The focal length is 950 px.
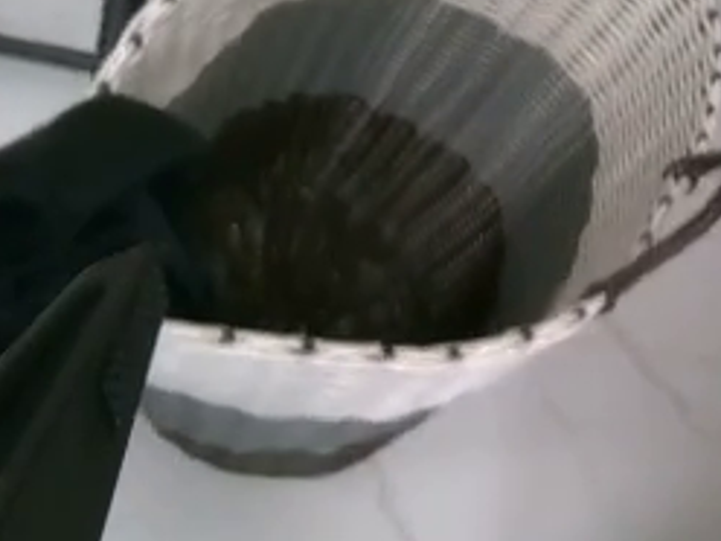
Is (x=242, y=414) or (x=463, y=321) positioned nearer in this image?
(x=242, y=414)

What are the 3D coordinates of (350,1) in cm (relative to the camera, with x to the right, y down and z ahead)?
(-0.6, -21.7, 77.1)

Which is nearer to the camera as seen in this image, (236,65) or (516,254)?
(236,65)

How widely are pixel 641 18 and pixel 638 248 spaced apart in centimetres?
27.0

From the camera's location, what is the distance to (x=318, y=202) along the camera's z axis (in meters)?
0.99

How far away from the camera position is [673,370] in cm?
111.3

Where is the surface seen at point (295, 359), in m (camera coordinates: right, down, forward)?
(-0.032, 0.046, 0.492)

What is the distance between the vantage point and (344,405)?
567mm

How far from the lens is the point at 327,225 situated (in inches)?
39.32

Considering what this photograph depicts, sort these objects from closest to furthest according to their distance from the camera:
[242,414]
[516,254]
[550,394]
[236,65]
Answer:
[242,414] → [236,65] → [516,254] → [550,394]

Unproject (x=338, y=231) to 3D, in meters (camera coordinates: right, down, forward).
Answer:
(-0.020, -0.041, 1.001)

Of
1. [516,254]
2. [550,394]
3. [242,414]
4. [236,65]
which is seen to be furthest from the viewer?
[550,394]

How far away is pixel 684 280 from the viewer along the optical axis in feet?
3.84

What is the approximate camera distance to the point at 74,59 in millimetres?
980

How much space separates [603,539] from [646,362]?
0.23m

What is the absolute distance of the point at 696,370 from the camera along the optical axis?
112.5 centimetres

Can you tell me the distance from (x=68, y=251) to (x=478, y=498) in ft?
2.03

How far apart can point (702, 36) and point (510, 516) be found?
1.724ft

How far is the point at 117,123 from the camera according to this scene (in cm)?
48.6

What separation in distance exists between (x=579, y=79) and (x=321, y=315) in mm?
349

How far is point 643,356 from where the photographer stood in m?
1.10

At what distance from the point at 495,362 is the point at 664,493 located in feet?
2.08

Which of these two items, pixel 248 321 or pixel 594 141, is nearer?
pixel 594 141
